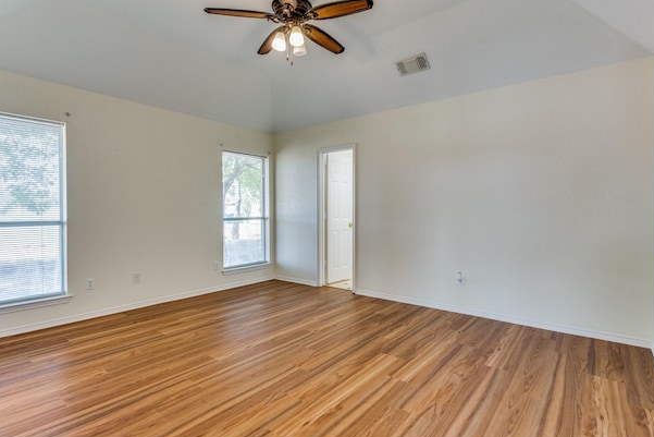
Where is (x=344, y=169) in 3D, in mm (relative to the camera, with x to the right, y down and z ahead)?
(293, -820, 5479)

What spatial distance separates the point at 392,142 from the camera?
4.24 metres

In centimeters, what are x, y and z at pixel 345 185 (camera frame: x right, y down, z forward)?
(31, -55, 550)

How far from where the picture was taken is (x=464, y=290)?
3723mm

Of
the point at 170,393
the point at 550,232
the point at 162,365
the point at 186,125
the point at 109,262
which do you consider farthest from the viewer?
the point at 186,125

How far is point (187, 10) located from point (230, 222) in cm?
286

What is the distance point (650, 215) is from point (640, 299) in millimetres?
717

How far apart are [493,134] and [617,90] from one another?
1.02m

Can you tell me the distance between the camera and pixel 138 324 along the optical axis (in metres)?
3.43

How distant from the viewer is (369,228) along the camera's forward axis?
4497mm

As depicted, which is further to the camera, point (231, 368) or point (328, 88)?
point (328, 88)

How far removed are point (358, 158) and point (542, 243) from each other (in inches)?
94.5

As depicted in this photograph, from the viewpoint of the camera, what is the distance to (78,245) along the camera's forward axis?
3505 millimetres

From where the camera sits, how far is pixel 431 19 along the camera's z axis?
2985 millimetres

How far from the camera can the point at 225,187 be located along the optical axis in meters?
4.96

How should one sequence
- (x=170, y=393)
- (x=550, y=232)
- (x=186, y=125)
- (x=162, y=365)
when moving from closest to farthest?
1. (x=170, y=393)
2. (x=162, y=365)
3. (x=550, y=232)
4. (x=186, y=125)

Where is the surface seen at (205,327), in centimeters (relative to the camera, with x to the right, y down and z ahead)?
(-123, 110, 334)

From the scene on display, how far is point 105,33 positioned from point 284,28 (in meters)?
1.85

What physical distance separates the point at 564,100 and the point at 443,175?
1314mm

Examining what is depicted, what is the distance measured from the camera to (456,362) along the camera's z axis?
258 cm

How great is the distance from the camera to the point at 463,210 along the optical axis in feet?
12.1

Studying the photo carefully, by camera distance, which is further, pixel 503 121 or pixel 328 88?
pixel 328 88
